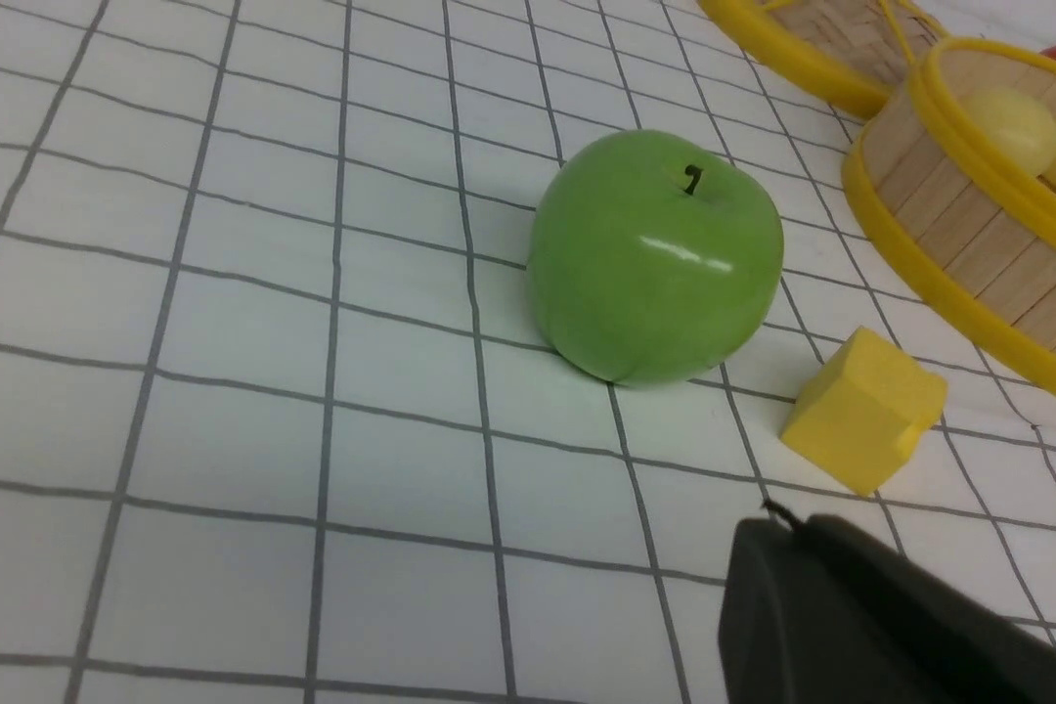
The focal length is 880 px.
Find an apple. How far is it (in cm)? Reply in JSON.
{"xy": [657, 245], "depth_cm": 24.8}
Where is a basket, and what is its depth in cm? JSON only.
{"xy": [961, 218], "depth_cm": 38.8}
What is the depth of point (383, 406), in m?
0.256
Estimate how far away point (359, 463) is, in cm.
24.0
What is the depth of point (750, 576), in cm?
10.6
